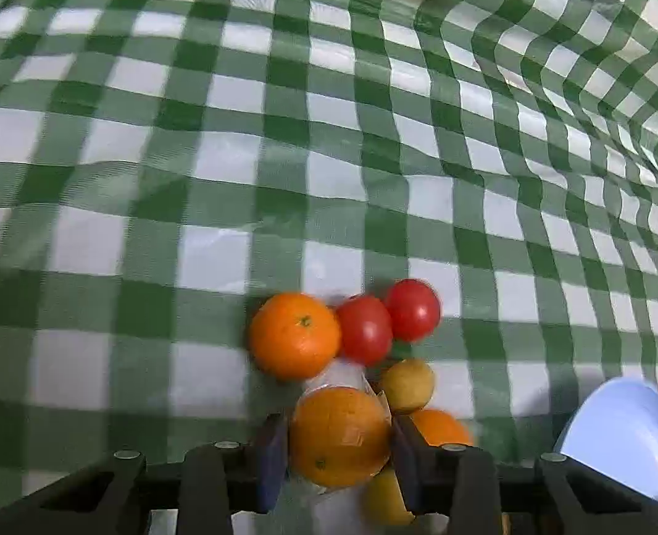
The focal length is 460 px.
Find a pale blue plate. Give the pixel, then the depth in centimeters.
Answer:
(639, 446), 26.0 centimeters

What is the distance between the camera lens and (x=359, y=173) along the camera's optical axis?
26.8cm

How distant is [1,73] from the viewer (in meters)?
0.211

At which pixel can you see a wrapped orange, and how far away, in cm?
(340, 437), 13.1 cm

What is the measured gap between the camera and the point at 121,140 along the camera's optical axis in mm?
218

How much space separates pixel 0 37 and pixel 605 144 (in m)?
0.548

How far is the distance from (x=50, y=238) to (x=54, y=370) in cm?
6.2

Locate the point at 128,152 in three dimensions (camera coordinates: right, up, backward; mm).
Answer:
(-103, 61, -216)

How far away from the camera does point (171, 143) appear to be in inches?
9.00

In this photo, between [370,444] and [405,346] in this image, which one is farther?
[405,346]

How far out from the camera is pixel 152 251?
204 mm

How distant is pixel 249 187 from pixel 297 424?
13.8 cm

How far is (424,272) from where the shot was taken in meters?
0.260

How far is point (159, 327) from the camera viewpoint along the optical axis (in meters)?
0.191

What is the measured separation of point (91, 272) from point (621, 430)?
1.104 ft

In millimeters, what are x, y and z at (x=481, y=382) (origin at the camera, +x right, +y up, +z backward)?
(86, -64, -243)

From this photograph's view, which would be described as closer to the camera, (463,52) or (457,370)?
(457,370)

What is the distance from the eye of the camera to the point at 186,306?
0.200 metres

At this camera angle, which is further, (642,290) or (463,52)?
(463,52)
